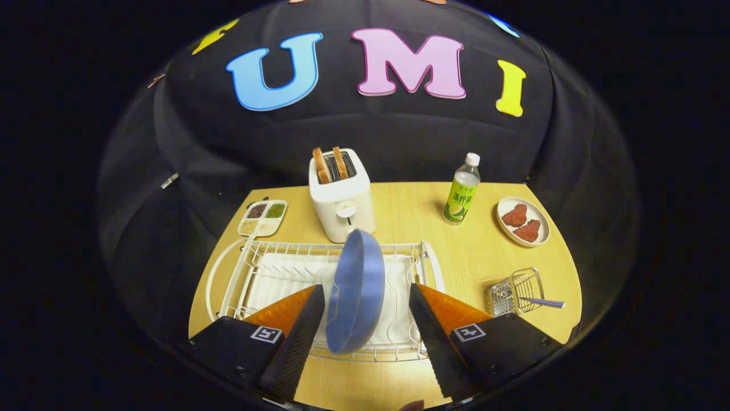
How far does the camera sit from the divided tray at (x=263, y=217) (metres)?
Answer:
About 0.500 metres
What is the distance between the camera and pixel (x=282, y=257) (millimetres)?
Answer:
About 405 millimetres
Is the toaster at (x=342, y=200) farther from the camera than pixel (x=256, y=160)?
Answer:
No
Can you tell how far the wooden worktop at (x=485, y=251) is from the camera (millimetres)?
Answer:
About 405 millimetres
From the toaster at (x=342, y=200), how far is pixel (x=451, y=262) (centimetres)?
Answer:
About 29.5 centimetres
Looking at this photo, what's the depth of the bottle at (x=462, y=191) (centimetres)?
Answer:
About 39.3 centimetres
